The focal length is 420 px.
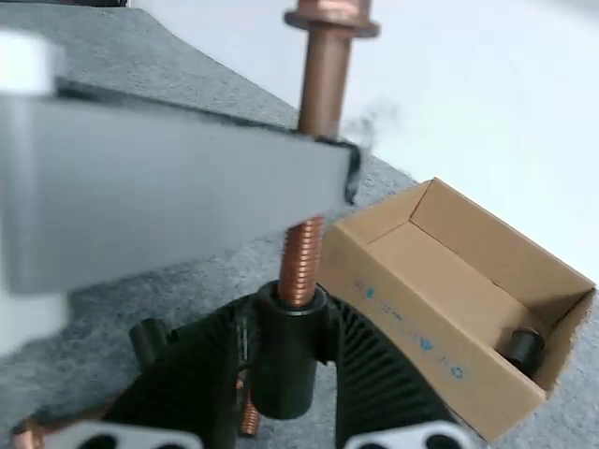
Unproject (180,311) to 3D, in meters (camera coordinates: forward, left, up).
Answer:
(0.246, 0.076, -0.050)

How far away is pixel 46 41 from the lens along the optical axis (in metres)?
0.483

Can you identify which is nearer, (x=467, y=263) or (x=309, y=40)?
(x=309, y=40)

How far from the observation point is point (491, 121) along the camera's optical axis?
1.363 feet

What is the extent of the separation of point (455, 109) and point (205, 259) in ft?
0.980

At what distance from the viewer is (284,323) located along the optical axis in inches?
4.21

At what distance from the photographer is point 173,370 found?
0.291 feet

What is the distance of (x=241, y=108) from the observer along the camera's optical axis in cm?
49.4

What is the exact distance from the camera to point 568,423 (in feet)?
0.872

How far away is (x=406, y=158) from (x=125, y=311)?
34.8 centimetres

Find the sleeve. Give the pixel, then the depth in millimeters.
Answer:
(285, 374), 113 millimeters

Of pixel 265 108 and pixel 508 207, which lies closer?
pixel 508 207

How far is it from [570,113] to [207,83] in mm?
394

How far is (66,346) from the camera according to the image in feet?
0.688

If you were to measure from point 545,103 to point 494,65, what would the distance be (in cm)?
5.8

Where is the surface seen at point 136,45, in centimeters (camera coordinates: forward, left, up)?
(55.1, 22.7, 23.4)

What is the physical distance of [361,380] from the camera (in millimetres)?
90

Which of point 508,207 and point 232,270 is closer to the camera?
point 232,270
